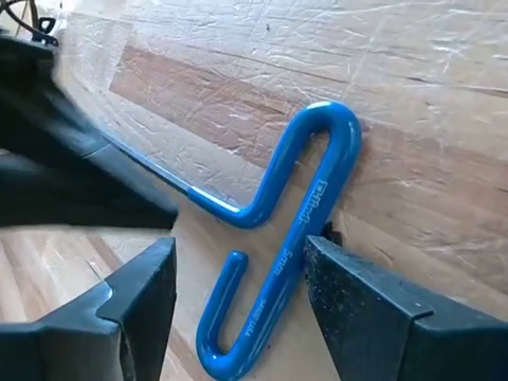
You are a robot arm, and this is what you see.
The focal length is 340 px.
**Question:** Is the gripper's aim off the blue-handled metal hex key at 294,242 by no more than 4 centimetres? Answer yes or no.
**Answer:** Yes

